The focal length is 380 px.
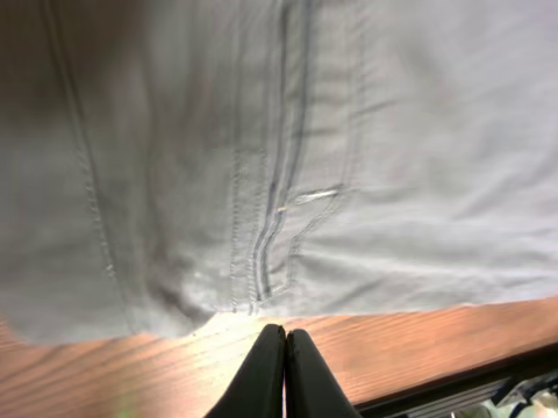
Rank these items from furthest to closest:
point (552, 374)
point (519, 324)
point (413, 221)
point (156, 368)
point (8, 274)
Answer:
point (552, 374)
point (519, 324)
point (156, 368)
point (413, 221)
point (8, 274)

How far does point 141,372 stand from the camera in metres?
0.228

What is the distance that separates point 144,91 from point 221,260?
3.32 inches

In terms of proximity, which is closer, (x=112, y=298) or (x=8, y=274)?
(x=8, y=274)

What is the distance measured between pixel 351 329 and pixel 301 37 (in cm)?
20.8

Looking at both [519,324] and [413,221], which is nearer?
[413,221]

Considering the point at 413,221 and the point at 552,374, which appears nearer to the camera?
the point at 413,221

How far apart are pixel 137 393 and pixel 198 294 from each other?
0.348ft

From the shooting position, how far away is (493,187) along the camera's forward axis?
198 mm

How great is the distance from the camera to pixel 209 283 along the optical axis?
186 mm

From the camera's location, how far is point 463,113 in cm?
16.2

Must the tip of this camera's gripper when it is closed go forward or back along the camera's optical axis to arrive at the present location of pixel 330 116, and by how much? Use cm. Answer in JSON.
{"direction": "forward", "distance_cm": 4.9}

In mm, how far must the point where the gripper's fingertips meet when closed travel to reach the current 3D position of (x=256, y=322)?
137

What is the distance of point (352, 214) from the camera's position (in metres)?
0.181

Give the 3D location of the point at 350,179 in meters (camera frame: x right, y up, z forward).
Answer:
(0.031, 0.013, 0.165)

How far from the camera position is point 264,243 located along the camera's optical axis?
0.578 feet

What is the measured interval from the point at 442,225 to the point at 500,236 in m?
0.057

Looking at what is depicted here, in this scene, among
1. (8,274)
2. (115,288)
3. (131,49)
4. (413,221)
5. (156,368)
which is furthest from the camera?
(156,368)

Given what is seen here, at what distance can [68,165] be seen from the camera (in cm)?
13.2

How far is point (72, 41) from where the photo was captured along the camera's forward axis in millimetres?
108

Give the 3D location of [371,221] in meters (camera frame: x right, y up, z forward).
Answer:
(0.046, -0.006, 0.188)

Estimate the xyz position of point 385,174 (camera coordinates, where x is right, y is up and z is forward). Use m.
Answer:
(0.048, 0.015, 0.170)

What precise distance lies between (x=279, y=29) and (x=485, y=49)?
3.34 inches

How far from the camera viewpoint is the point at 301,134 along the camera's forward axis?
0.479 ft

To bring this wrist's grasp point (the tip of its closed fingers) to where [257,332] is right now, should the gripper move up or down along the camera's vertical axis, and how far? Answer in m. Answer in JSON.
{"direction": "down", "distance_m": 0.043}

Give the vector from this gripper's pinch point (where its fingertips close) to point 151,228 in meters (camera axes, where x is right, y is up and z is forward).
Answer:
(-0.054, 0.026, 0.062)

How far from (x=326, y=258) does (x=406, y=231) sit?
0.152ft
